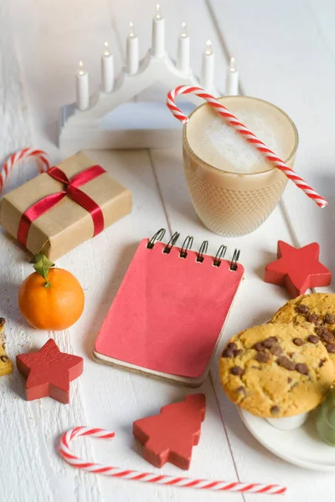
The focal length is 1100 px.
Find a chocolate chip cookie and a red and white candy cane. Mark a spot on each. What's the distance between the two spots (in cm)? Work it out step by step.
Chocolate chip cookie: pixel (275, 370), depth ≈ 66.8 cm
Red and white candy cane: pixel (151, 475), depth ≈ 66.7 cm
Gap across the image ≈ 9.9 cm
Depth gap = 66.8 − 66.7 = 0.1 cm
Straight-line distance = √(gap across the image² + depth gap²) = √(9.9² + 0.1²) = 9.9 cm
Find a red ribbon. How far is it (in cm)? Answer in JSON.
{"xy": [59, 196], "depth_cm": 78.6}
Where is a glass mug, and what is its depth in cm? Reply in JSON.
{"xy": [236, 163], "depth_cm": 74.6}
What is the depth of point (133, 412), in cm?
69.7
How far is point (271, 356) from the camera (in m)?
0.674
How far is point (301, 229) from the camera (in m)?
0.810
